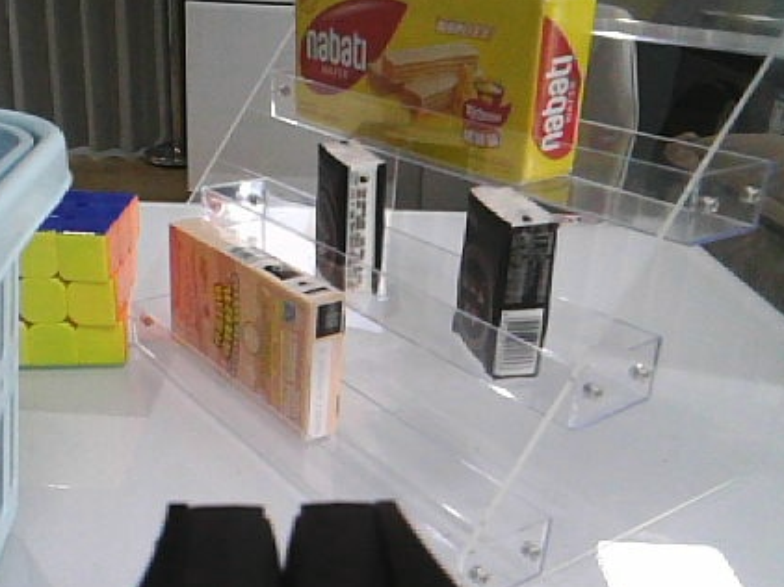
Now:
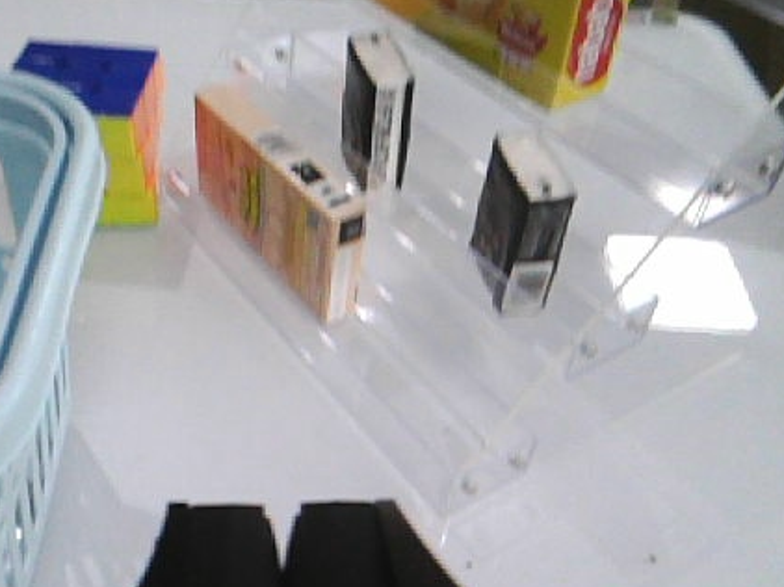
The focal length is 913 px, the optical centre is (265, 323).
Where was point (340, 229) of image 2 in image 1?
[318, 314]
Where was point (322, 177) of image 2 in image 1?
[298, 275]
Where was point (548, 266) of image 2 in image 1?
[539, 314]
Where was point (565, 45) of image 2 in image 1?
[529, 106]
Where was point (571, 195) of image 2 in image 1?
[553, 222]
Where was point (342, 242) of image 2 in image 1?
[320, 334]
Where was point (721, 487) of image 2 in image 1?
[771, 584]
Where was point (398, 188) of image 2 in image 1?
[375, 292]
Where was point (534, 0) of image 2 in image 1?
[495, 70]
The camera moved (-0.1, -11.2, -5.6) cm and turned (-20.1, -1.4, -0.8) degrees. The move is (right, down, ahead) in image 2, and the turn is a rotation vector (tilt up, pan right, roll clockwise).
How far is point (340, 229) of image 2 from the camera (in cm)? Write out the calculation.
In image 1: (318, 314)
Lens distortion: small
With the camera's turn undone = (318, 314) rotated by (20.1, 1.4, 0.8) degrees = (348, -21)
Disparity in y = -21 − 229 = -250 px
Pixels from centre = -21 − 323 = -344 px
Depth = (focal length × move down − pixels from centre × move ahead) / disparity = (913 × (-11.2) − (-344) × (-5.6)) / (-250) = (-10225.6 − 1926.4) / (-250) = -12152 / (-250) = 48.6 cm
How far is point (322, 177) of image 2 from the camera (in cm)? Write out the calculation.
In image 1: (298, 275)
Lens distortion: small
With the camera's turn undone = (298, 275) rotated by (20.1, 1.4, 0.8) degrees = (328, -66)
Disparity in y = -66 − 177 = -243 px
Pixels from centre = -66 − 323 = -389 px
Depth = (focal length × move down − pixels from centre × move ahead) / disparity = (913 × (-11.2) − (-389) × (-5.6)) / (-243) = (-10225.6 − 2178.4) / (-243) = -12404 / (-243) = 51.0 cm
